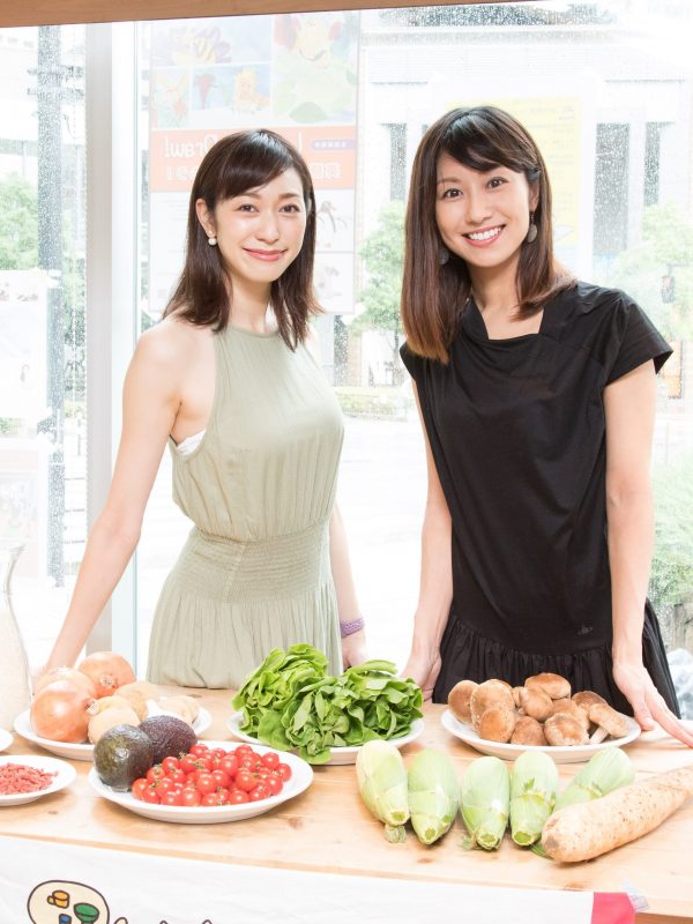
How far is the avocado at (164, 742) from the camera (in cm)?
137.3
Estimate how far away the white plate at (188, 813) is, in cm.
127.4
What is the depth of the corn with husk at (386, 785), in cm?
130.0
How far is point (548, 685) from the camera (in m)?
1.536
